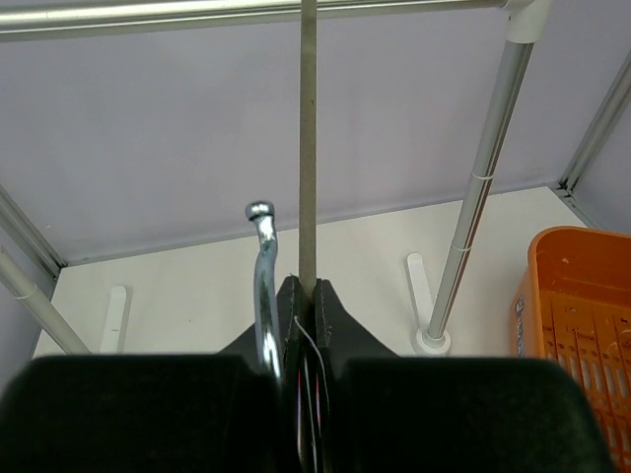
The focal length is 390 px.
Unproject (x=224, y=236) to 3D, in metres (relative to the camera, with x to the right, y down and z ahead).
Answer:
(-0.199, -0.007, 0.826)

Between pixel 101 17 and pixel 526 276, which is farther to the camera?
pixel 526 276

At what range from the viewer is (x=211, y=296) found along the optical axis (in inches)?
28.22

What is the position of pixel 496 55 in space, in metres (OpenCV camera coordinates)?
(0.317, -0.326, 0.673)

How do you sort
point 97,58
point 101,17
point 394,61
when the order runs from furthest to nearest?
point 394,61 > point 97,58 > point 101,17

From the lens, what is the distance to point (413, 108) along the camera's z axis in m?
0.714

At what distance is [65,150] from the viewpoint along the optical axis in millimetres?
632

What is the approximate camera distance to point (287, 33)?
57.7 cm

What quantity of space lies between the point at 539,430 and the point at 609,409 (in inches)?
27.09

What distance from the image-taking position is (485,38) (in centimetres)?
64.8

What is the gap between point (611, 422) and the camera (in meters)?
0.531

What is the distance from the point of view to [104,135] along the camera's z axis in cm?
62.8

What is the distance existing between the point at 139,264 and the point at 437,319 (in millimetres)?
582

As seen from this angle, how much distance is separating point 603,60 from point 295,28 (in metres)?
0.601

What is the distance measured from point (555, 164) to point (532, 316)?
1.863ft

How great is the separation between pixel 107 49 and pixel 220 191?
298 mm

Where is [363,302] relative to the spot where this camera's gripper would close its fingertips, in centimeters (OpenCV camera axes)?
(8.6, 9.3, 54.7)

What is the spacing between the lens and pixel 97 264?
2.563ft

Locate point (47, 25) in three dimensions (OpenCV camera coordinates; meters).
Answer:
(-0.182, -0.145, 0.257)

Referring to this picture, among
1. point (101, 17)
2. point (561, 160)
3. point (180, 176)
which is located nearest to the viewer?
point (101, 17)

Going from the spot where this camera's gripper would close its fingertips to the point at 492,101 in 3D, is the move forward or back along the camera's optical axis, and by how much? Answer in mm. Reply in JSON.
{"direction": "forward", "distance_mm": 174}

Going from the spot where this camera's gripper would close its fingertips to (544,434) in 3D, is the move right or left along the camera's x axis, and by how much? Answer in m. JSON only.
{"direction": "right", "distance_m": 0.020}

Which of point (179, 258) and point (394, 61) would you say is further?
point (179, 258)

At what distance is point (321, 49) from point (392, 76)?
0.137 meters

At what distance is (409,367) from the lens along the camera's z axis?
0.034 metres

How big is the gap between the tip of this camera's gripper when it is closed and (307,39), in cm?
9.6
